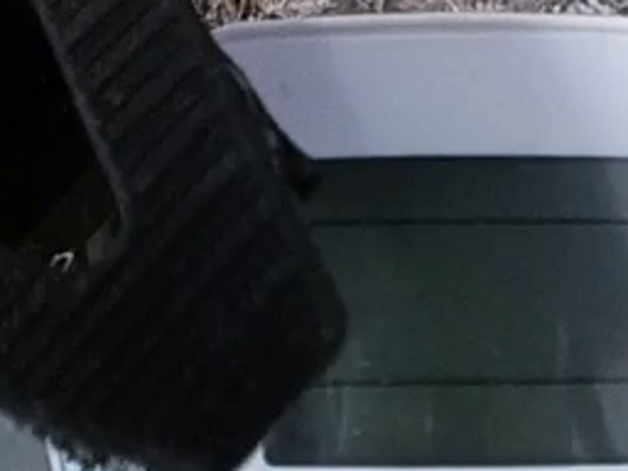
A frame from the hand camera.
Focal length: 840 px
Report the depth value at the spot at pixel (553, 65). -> about 67 millimetres
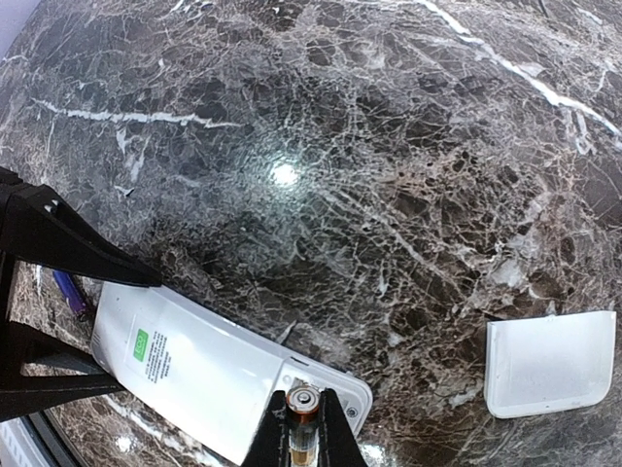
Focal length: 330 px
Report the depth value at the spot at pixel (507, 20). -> about 122 millimetres
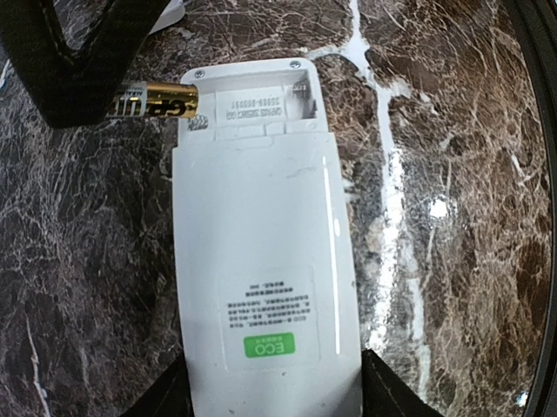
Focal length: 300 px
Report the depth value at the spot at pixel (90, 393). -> about 94 millimetres
